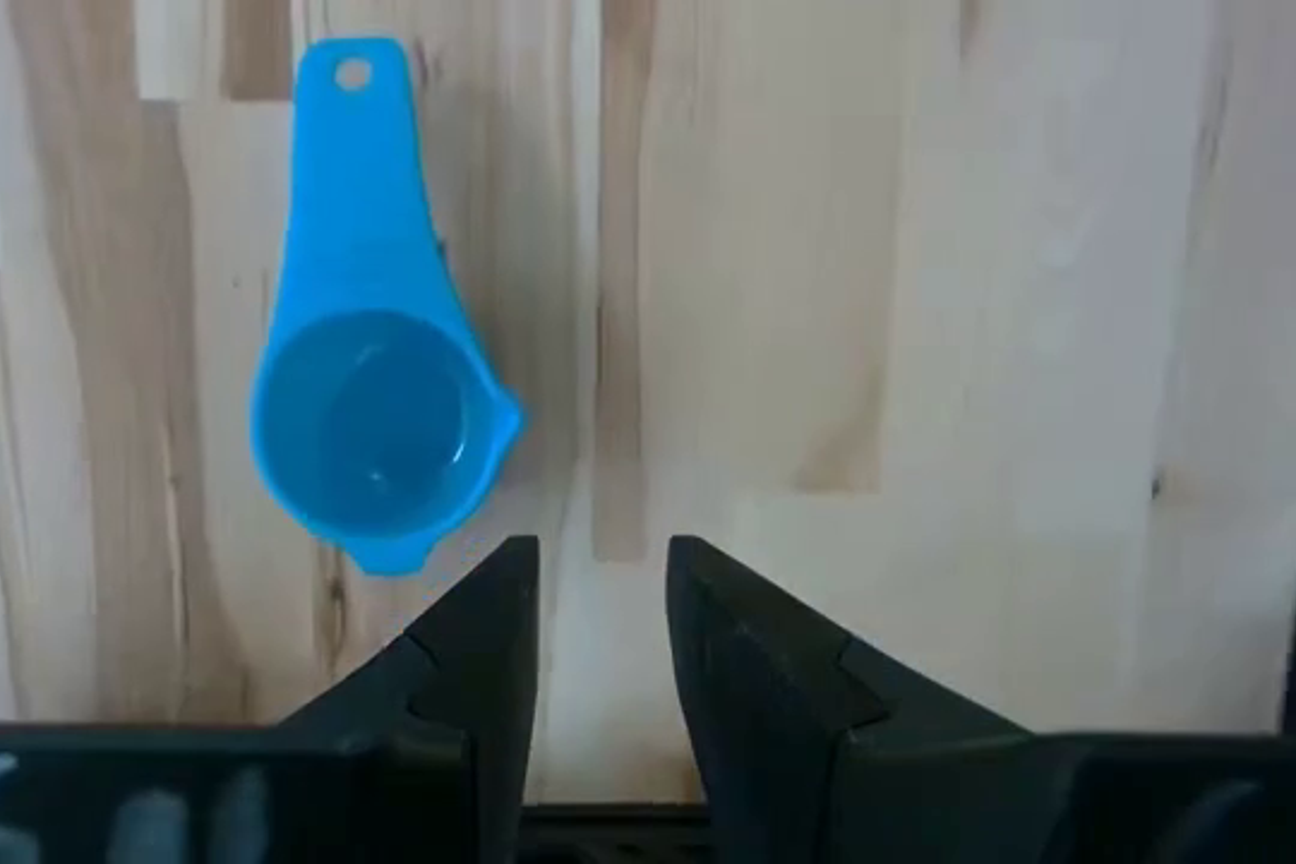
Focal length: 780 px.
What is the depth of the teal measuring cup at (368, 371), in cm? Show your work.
Physical span ≈ 11.7 cm
Edge pixels: (290, 131), (428, 556)
Span in the image = √((428 − 290)² + (556 − 131)²) = 447 px
Depth = focal length × physical span ÷ span in the image = 780 × 11.7 ÷ 447 = 20.4 cm
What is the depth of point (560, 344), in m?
0.237
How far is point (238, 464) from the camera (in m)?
0.240
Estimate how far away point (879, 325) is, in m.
0.238
